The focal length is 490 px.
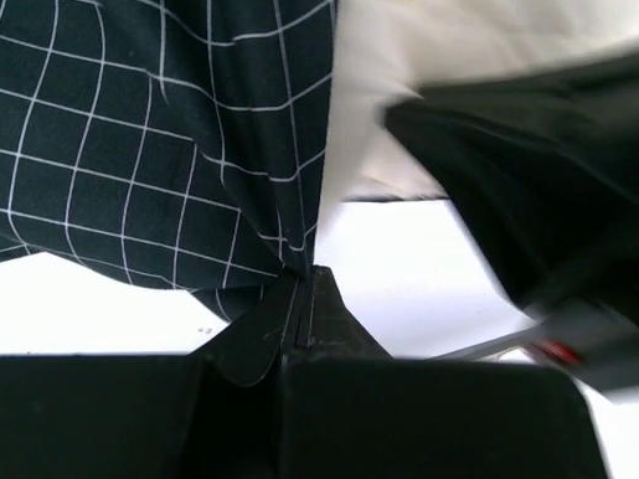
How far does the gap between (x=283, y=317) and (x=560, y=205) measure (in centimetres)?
6.6

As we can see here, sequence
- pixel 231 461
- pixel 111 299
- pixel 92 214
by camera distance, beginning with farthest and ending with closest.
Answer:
pixel 111 299 > pixel 92 214 > pixel 231 461

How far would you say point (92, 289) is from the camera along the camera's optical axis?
279 mm

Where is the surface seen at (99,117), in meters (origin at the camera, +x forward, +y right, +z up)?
(0.201, -0.093, 0.052)

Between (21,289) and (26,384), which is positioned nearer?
(26,384)

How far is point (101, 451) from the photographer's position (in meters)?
0.029

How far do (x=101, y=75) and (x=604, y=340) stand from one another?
203 mm

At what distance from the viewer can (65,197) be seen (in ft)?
0.674

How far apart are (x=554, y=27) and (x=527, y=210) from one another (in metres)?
0.213

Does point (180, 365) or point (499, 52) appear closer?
point (180, 365)

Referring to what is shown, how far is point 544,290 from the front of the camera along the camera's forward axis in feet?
0.378

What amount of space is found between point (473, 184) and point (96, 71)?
16.2 cm

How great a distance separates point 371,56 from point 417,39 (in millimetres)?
28

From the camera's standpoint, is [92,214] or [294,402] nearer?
[294,402]

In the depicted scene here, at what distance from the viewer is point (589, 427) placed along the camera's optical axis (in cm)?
2.9

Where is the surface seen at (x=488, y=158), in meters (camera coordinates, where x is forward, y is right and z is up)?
(0.121, 0.044, 0.021)

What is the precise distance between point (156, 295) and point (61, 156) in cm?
11.6

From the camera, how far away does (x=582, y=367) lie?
0.109m

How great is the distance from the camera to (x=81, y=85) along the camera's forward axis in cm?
19.9

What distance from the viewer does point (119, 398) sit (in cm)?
3.0

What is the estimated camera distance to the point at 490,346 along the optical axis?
1.333 feet

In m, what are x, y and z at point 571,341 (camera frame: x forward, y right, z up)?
(0.110, 0.059, -0.024)

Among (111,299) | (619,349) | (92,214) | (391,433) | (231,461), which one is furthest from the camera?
(111,299)
